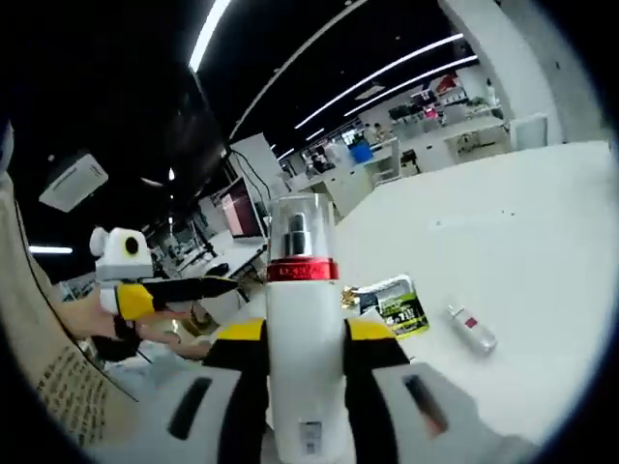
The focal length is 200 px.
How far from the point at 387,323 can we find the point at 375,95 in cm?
629.3

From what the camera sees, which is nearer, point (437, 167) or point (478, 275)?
point (478, 275)

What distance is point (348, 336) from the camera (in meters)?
0.091

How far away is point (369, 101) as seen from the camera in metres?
4.869

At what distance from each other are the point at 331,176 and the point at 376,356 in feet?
10.583

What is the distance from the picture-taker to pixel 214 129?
1.515 feet

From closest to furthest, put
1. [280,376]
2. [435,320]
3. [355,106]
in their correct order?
1. [280,376]
2. [435,320]
3. [355,106]

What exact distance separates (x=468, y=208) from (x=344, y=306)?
17.83 inches

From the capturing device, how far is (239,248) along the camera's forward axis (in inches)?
32.12

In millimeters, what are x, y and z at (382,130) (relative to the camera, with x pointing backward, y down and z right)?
(-4789, -2717, 2024)

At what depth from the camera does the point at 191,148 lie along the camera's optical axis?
598 mm

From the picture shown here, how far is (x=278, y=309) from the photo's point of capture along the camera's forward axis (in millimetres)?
92

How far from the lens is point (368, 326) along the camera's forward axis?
0.308 ft

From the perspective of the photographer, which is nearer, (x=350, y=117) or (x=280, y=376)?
(x=280, y=376)

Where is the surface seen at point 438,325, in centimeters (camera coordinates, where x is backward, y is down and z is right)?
(-24.4, 14.7, 20.3)

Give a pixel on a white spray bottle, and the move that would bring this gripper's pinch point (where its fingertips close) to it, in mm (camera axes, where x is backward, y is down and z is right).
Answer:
[302, 300], offset (36, -23, -14)

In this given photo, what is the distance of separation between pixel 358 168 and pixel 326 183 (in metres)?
0.663

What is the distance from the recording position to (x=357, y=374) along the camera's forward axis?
2.51 inches
